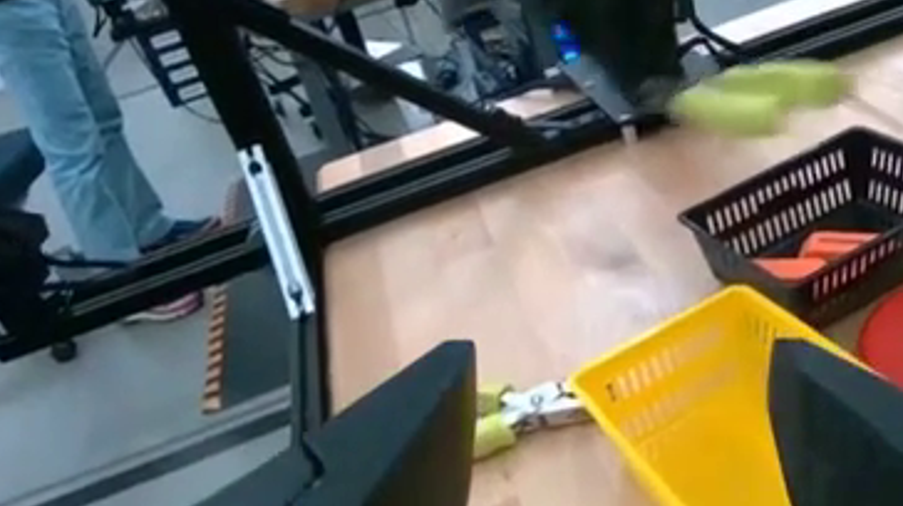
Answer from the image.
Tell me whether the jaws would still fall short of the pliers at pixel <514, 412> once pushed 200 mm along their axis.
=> Yes.
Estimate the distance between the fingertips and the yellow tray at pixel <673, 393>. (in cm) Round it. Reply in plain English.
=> The gap between the jaw tips and the yellow tray at pixel <673, 393> is about 33 cm.
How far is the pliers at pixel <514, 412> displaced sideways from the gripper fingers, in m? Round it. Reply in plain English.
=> Centering the tool tip on the pliers at pixel <514, 412> calls for a sideways translation of 0.04 m to the left.
